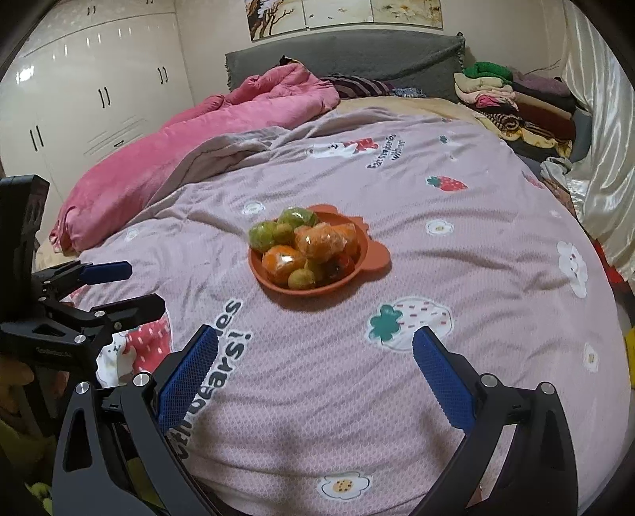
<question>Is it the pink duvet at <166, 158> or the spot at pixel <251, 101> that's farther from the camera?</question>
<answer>The farther one is the spot at pixel <251, 101>.</answer>
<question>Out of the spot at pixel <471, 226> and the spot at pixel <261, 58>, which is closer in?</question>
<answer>That would be the spot at pixel <471, 226>.</answer>
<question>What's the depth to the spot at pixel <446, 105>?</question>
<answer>Estimated at 109.6 cm.</answer>
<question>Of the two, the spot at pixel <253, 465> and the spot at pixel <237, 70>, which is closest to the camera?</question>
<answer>The spot at pixel <253, 465>, by the look of it.</answer>
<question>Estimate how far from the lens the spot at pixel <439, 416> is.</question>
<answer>Looks like 13.2 cm.</answer>
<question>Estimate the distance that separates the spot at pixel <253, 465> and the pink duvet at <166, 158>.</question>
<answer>Roughly 57.2 cm.</answer>
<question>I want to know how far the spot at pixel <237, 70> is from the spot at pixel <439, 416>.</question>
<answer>~254.9 cm</answer>
